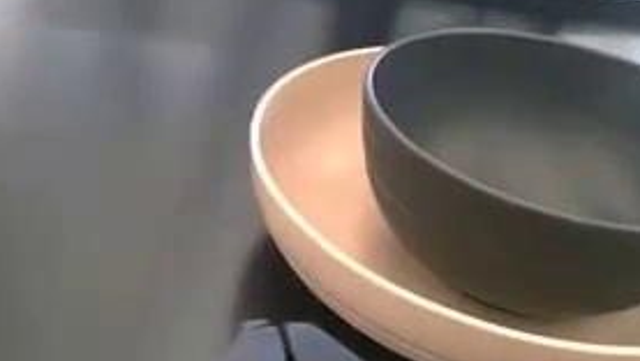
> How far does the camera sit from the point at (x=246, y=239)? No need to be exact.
approximately 34 centimeters
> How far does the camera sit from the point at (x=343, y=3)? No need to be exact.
approximately 60 centimeters
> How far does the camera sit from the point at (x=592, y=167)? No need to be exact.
approximately 35 centimeters
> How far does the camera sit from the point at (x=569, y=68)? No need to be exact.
approximately 36 centimeters
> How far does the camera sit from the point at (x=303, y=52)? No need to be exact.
approximately 52 centimeters
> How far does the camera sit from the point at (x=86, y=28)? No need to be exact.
approximately 51 centimeters
